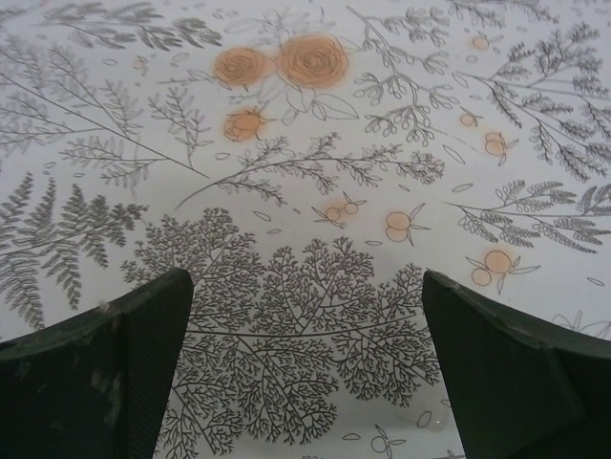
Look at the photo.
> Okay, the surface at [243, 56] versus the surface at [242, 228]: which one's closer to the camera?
the surface at [242, 228]
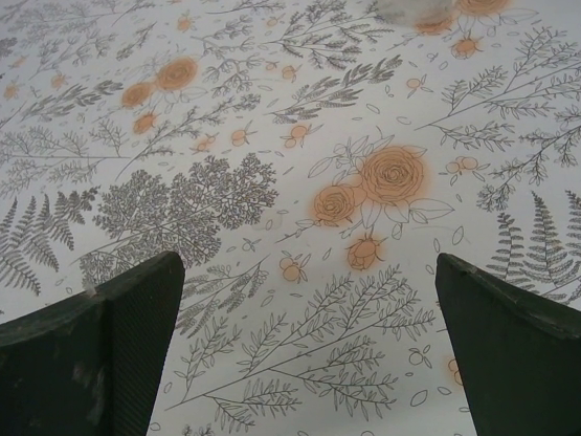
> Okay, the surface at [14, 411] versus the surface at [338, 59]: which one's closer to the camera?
the surface at [14, 411]
